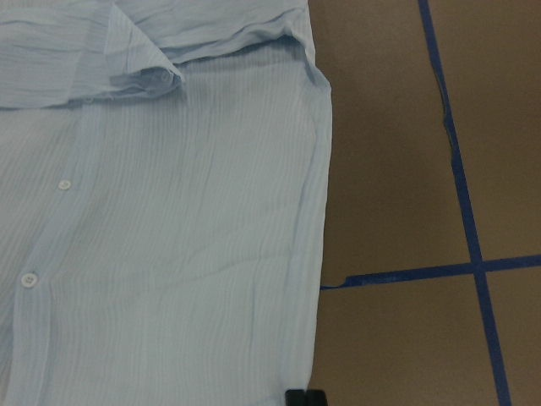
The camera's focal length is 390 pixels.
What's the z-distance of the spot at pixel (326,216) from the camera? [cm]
37.4 centimeters

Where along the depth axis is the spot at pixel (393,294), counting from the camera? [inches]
13.9 inches

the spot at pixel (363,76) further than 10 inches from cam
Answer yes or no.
Yes

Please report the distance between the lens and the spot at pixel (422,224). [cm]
36.2 centimeters

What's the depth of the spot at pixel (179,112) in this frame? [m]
0.357 meters

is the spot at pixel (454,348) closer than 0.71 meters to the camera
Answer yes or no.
Yes

